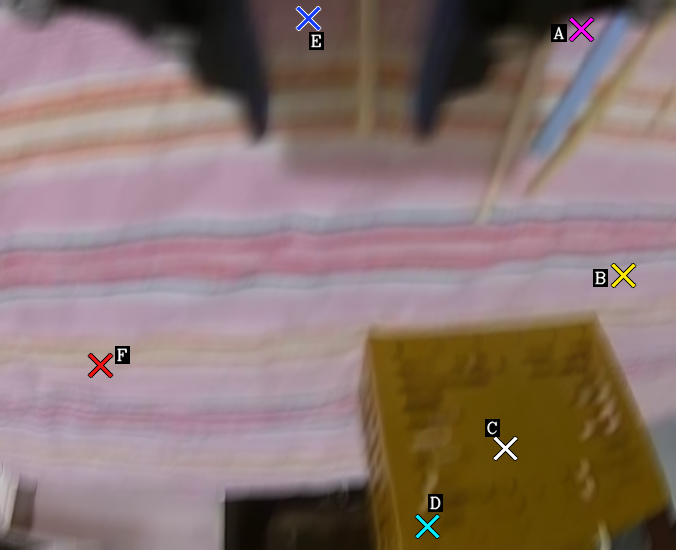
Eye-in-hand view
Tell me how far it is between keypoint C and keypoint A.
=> approx. 19.0 cm
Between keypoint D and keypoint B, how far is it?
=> approx. 17.6 cm
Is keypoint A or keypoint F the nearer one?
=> keypoint A
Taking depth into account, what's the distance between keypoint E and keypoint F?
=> approx. 22.2 cm
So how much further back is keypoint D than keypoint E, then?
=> approx. 5.1 cm
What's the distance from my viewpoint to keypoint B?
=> approx. 23.7 cm
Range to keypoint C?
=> approx. 21.1 cm
